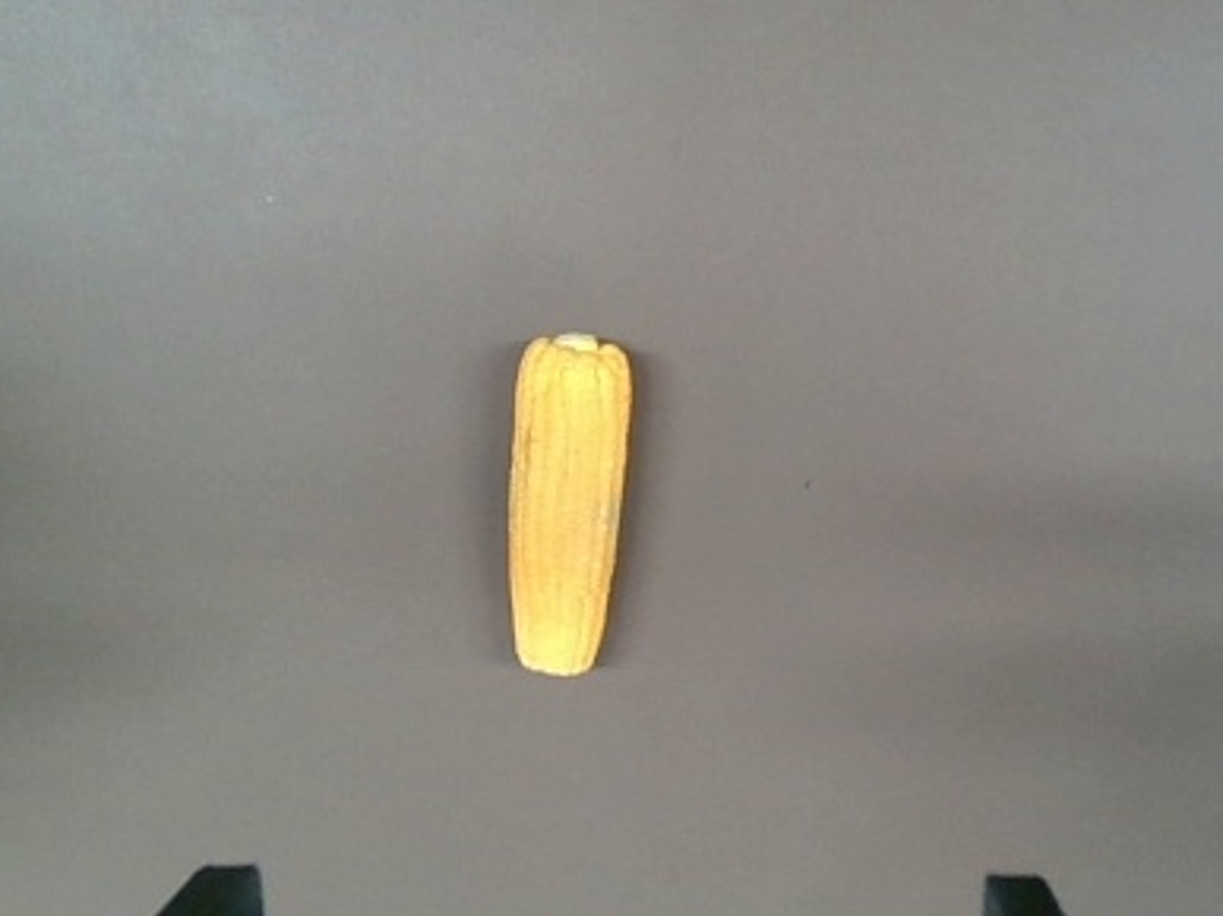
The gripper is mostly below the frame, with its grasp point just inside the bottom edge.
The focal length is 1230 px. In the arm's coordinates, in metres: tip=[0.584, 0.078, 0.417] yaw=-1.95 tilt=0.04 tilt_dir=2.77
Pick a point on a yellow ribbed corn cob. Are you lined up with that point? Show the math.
Yellow ribbed corn cob: at (570, 424)
Going straight down, the gripper lands at: (684, 451)
Offset right in the picture ≈ -0.048 m
Offset up in the picture ≈ 0.020 m
Picture right, in the arm's axes = (cos(yaw), sin(yaw)) = (cos(-1.95), sin(-1.95)) = (-0.370, -0.929)
Picture up, in the arm's axes = (-sin(yaw), cos(yaw)) = (0.929, -0.370)
Move = offset right × picture right + offset up × picture up = -0.048 × (-0.370, -0.929) + 0.020 × (0.929, -0.370) = (0.036, 0.037) m
New position = tip + move = (0.584, 0.078) + (0.036, 0.037) = (0.620, 0.115) m
Distance to move = √(0.036² + 0.037²) = 0.052 m
Lined up (within 0.02 m)? 0.052 ≥ 0.02, so no
